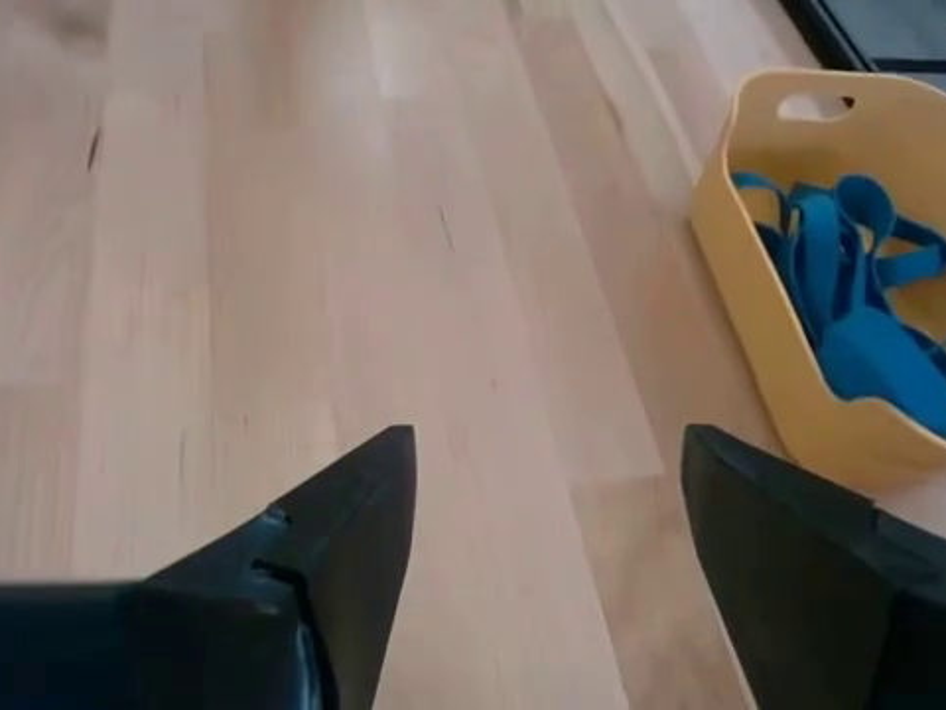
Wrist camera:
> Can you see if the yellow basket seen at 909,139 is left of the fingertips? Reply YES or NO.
NO
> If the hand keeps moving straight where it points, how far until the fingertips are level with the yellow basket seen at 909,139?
~26.9 cm
